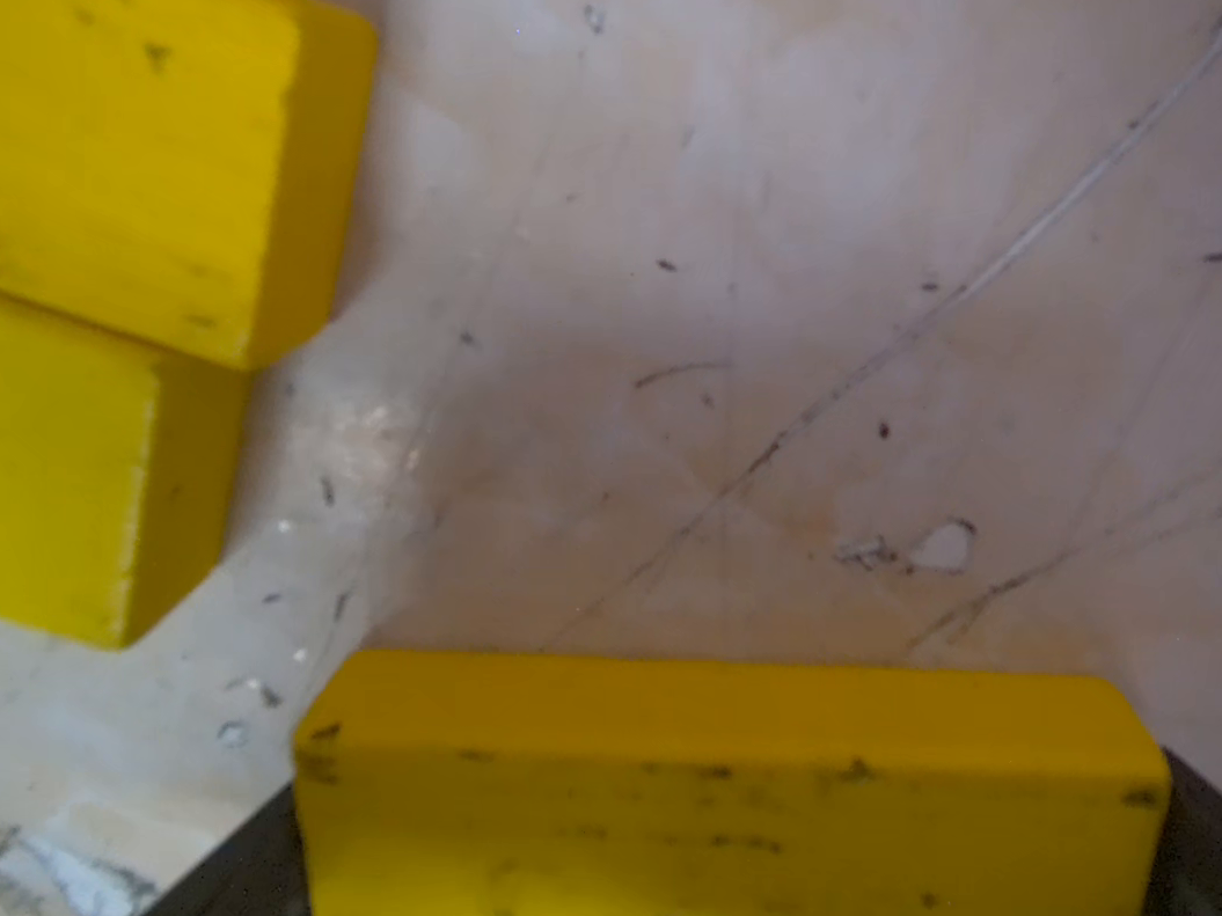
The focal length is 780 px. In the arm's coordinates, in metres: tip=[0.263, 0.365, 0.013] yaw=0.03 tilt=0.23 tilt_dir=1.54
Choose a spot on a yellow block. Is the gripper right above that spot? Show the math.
Yellow block: at (723, 849)
Spot straight below the gripper: (718, 821)
Offset right in the image ≈ 0.000 m
Offset up in the image ≈ 0.007 m (measured parallel to the ground, though from here the point appears below the landing spot)
Image right, in the arm's axes = (cos(yaw), sin(yaw)) = (cos(0.03), sin(0.03)) = (1.000, 0.030)
Image up, in the arm's axes = (-sin(yaw), cos(yaw)) = (-0.030, 1.000)
Move = offset right × image right + offset up × image up = 0.000 × (1.000, 0.030) + 0.007 × (-0.030, 1.000) = (0.000, 0.007) m
Goal = tip + move = (0.263, 0.365) + (0.000, 0.007) = (0.263, 0.372) m
Length of the move = √(0.000² + 0.007²) = 0.007 m
Lined up (within 0.02 m)? 0.007 < 0.02, so yes
